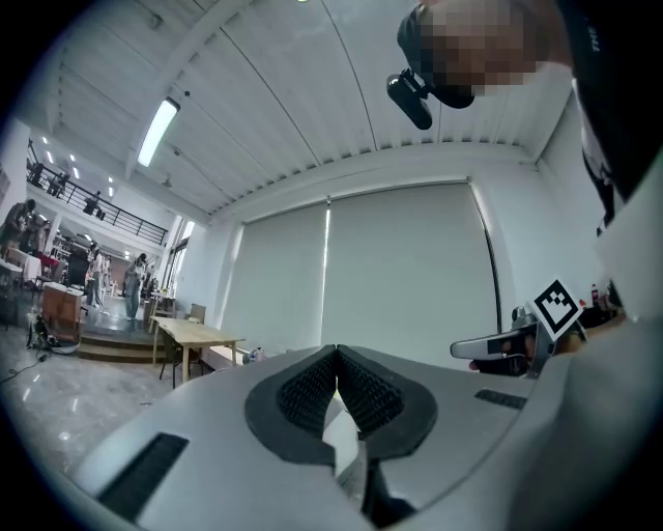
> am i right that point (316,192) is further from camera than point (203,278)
No.
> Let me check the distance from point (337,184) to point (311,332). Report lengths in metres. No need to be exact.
1.8
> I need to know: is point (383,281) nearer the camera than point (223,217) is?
Yes.
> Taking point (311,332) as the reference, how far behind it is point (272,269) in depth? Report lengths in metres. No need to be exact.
0.4
